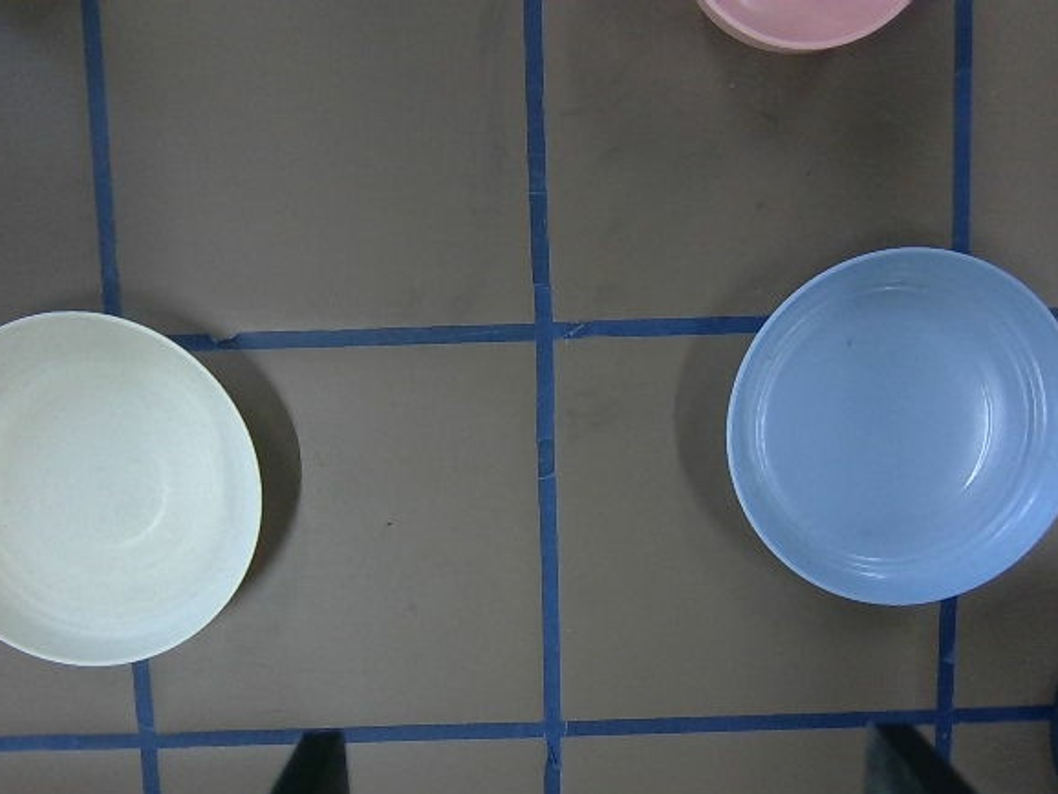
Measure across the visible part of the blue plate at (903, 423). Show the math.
True size: about 20.1 cm
Opposite edges: (906, 247), (906, 604)
Apparent size = 604 - 247 = 357 px
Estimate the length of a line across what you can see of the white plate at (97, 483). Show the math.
True size: about 20.1 cm
Opposite edges: (105, 315), (105, 666)
Apparent size = 666 - 315 = 351 px
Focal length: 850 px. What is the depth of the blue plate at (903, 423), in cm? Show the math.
Depth = focal length * true size / apparent size = 850 * 20.1 / 357 = 47.9 cm
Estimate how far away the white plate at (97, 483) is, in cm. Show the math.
Depth = focal length * true size / apparent size = 850 * 20.1 / 351 = 48.7 cm
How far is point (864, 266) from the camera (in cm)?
46.6
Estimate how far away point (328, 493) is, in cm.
50.2
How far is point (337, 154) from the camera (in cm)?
48.0
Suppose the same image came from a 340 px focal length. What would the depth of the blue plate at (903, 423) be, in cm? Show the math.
Depth = focal length * true size / apparent size = 340 * 20.1 / 357 = 19.1 cm
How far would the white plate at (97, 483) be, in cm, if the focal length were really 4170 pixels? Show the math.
Depth = focal length * true size / apparent size = 4170 * 20.1 / 351 = 238.8 cm
